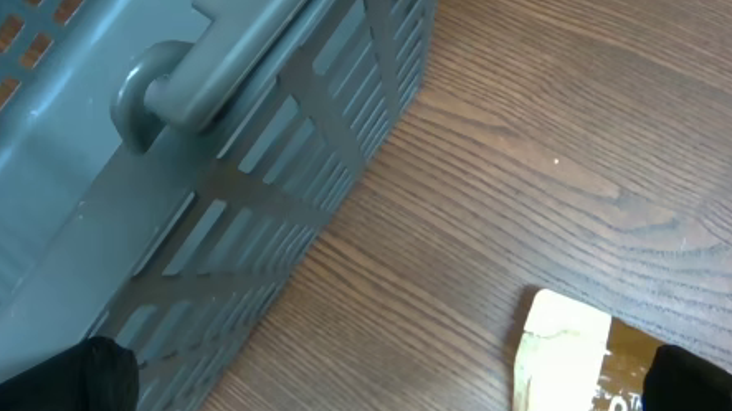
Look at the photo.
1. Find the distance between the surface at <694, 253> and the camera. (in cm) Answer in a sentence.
The surface at <694, 253> is at a depth of 32.8 cm.
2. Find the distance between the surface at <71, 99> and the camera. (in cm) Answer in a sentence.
The surface at <71, 99> is at a depth of 38.7 cm.
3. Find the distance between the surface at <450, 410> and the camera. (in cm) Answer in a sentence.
The surface at <450, 410> is at a depth of 33.9 cm.
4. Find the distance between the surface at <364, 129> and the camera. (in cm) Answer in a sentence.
The surface at <364, 129> is at a depth of 27.1 cm.
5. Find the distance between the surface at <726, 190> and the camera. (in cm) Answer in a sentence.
The surface at <726, 190> is at a depth of 33.1 cm.
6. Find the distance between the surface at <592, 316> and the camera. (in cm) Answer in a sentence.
The surface at <592, 316> is at a depth of 30.7 cm.
